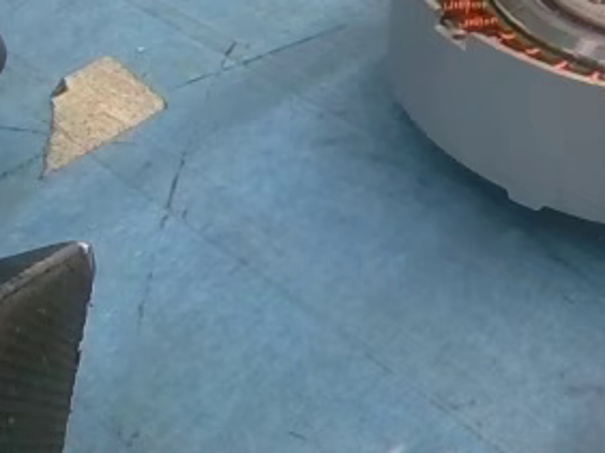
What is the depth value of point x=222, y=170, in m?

0.154

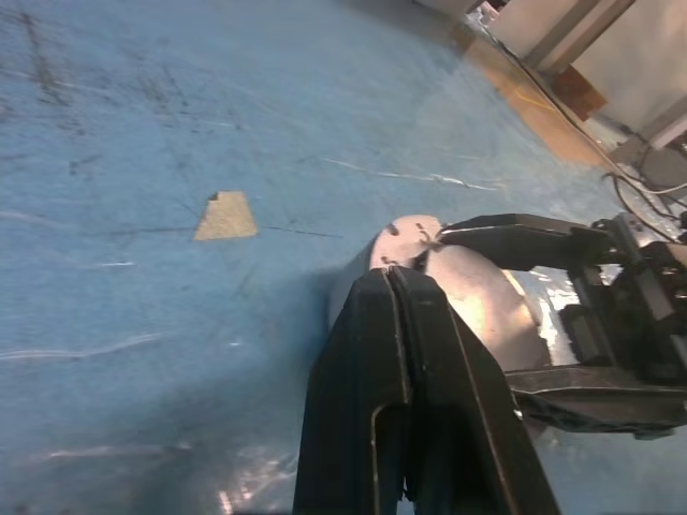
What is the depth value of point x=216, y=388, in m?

0.128

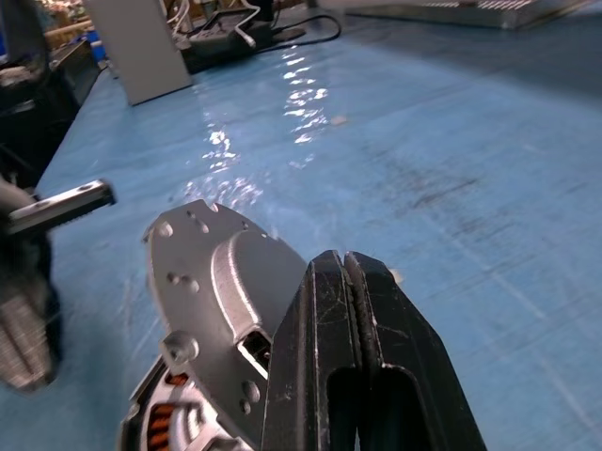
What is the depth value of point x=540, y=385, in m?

0.150

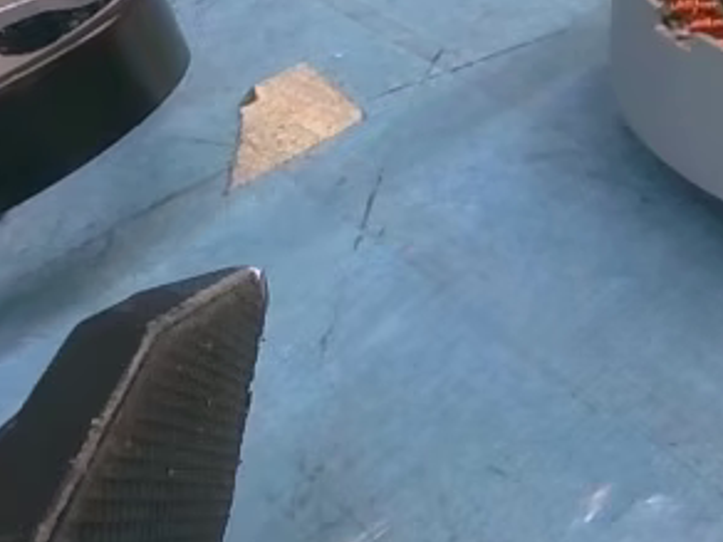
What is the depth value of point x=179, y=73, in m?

0.152

